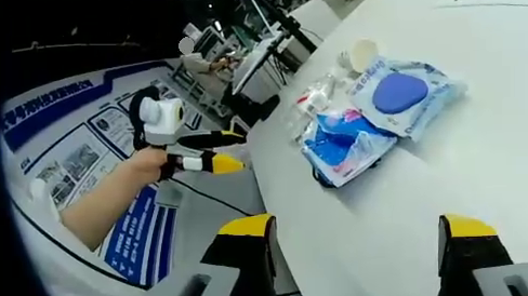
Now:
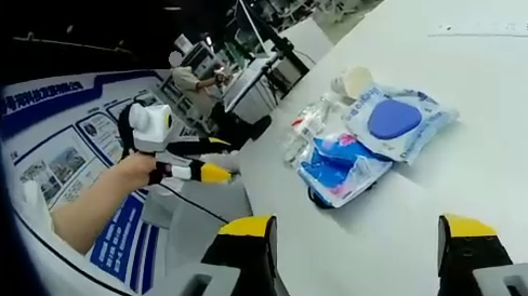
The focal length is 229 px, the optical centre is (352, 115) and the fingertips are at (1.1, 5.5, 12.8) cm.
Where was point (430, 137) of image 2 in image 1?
[437, 111]
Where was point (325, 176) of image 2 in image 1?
[328, 154]
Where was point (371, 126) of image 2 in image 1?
[376, 101]
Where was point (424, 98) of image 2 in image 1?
[431, 71]
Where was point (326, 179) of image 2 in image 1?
[329, 157]
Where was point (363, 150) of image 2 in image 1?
[367, 126]
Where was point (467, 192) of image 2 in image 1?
[475, 171]
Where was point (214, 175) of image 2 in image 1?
[226, 166]
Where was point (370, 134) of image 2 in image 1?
[375, 109]
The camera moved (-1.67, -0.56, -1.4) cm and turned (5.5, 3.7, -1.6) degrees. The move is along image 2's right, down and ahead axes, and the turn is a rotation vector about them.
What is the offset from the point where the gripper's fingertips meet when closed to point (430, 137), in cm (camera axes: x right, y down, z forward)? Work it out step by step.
Same point in image 1: (437, 111)
Lens distortion: small
Corrected for the turn = (437, 111) rotated by (-5.5, -3.7, 1.6) degrees = (421, 135)
Parallax in x = 421 - 430 = -9 px, too small to triangulate
Depth ~ 30.7 cm
Right of the camera ~ 11.0 cm
Down from the camera ~ 3.1 cm
From the fingertips = (right, down, depth) - fingertips = (11.0, 3.1, 30.7) - (1.1, 5.5, 12.8) = (9.9, -2.4, 17.9) cm
If I closed now, would that point be between the fingertips? no
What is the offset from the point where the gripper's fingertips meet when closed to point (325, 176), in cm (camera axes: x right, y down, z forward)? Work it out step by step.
Same point in image 1: (328, 154)
Lens distortion: small
Corrected for the turn = (328, 154) rotated by (-5.5, -3.7, 1.6) degrees = (311, 177)
Parallax in x = 311 - 325 = -14 px
Pixels from centre = 311 - 352 = -41 px
Depth = (focal length * move right - pixels from centre * move ahead) / parallax = (229 * (-1.67) - (-41) * (-1.4)) / (-14) = (-382.43 - 57.4) / (-14) = -439.83 / (-14) = 31.4 cm
Right of the camera ~ -3.8 cm
Down from the camera ~ 8.6 cm
From the fingertips = (right, down, depth) - fingertips = (-3.8, 8.6, 31.4) - (1.1, 5.5, 12.8) = (-4.9, 3.1, 18.6) cm
If I closed now, would that point be between the fingertips? no
